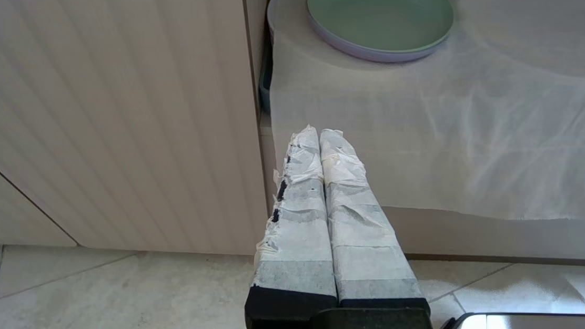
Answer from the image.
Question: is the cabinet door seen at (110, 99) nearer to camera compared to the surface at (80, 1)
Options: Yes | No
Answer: No

